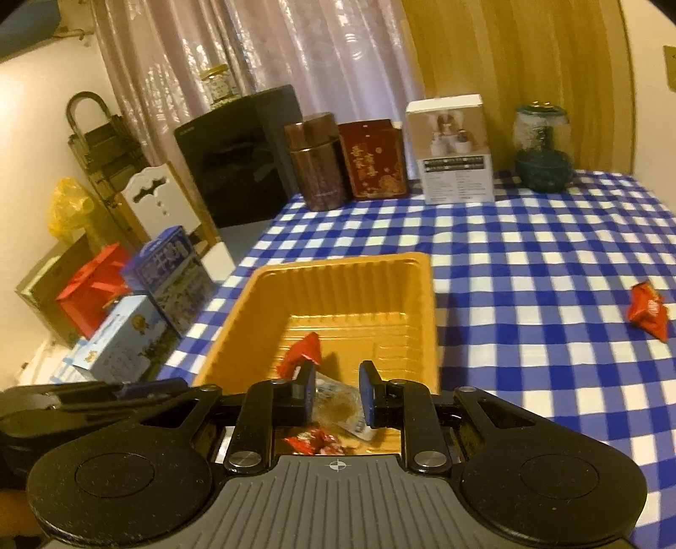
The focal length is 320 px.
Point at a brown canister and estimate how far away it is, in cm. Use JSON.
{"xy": [313, 139], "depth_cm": 56.5}
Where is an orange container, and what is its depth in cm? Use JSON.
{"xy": [369, 307], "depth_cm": 37.5}
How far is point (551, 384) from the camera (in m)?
0.234
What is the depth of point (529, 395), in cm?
23.5
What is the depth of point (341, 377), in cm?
31.6
